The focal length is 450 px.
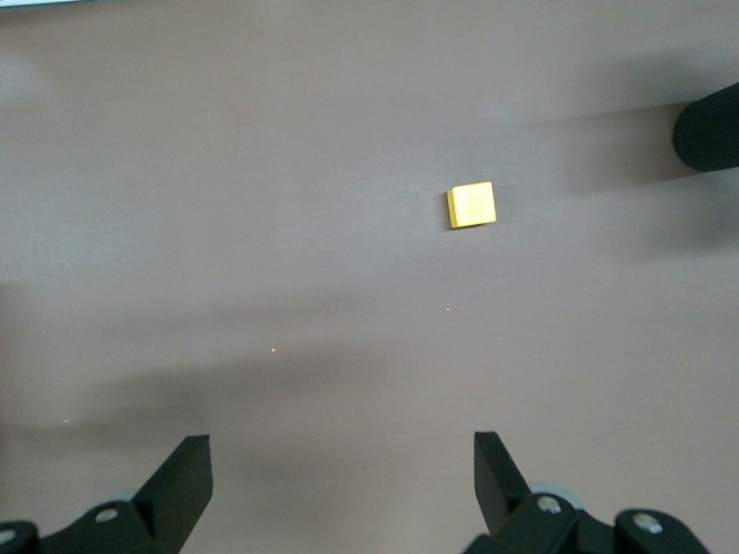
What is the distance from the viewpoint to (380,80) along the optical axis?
22.93 inches

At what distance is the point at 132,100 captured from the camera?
1.926ft

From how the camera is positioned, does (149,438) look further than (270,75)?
Yes

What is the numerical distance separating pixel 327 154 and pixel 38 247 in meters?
0.41

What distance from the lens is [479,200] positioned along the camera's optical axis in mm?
551

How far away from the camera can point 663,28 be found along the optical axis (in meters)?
0.57

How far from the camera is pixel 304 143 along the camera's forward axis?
1.936 feet

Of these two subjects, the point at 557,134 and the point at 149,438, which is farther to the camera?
the point at 149,438

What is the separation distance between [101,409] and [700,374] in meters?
0.84

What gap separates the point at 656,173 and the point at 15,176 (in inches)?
33.80

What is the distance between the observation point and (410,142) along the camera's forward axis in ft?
1.93

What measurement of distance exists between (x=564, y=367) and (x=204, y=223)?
52.7 centimetres

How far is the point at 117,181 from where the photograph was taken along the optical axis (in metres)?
0.60

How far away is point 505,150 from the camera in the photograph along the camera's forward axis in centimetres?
58.9

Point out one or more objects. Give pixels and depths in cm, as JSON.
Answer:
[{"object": "yellow block", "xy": [473, 204], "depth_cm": 55.2}]

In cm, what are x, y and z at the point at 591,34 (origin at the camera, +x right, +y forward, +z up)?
(28.5, 57.5, 31.8)

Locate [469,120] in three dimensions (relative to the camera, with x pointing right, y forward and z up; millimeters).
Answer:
(128, 586, 208)
